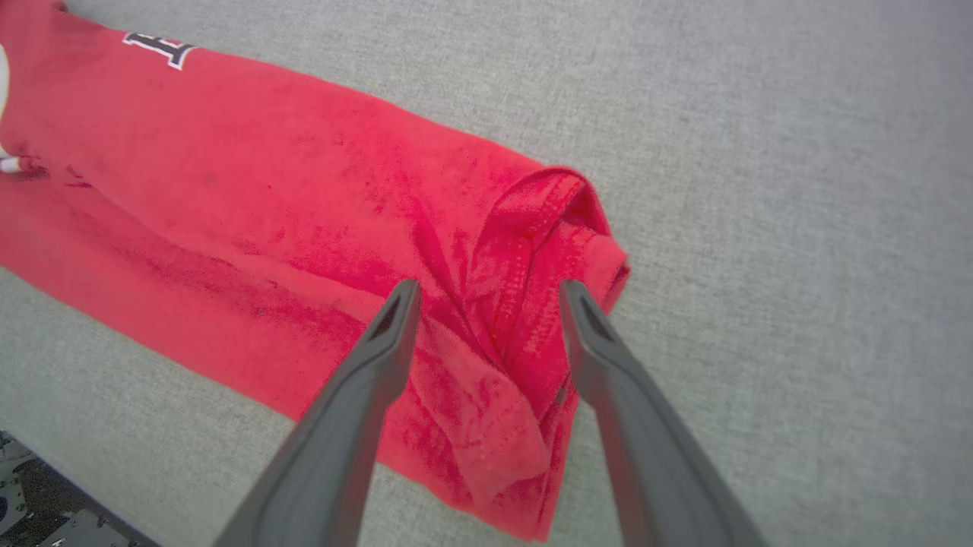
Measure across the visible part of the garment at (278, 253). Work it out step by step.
Real span ≈ 13.4 cm
Edges: (230, 386), (339, 86)
Span in the image = √((339 - 230)² + (386 - 86)²) = 319 px
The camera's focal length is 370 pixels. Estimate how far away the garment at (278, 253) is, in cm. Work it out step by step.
Depth = focal length × real span / span in the image = 370 × 13.4 / 319 = 15.5 cm
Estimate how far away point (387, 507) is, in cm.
12.9
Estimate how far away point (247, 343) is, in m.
0.148
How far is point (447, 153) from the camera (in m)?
0.138
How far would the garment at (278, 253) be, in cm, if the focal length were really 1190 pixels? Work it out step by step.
Depth = focal length × real span / span in the image = 1190 × 13.4 / 319 = 50.0 cm
